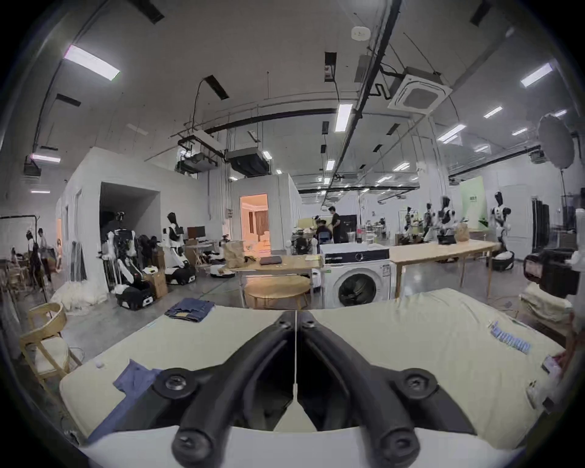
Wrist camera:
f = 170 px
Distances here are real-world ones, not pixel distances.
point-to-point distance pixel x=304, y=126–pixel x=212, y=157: 3.83 m
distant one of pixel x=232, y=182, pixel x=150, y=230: pixel x=232, y=182
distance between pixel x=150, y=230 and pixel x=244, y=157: 3.59 m
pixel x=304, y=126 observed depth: 6.20 m
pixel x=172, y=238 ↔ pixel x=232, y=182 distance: 3.87 m
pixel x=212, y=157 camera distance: 5.40 m
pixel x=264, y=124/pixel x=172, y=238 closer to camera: pixel x=172, y=238
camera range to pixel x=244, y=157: 4.86 m
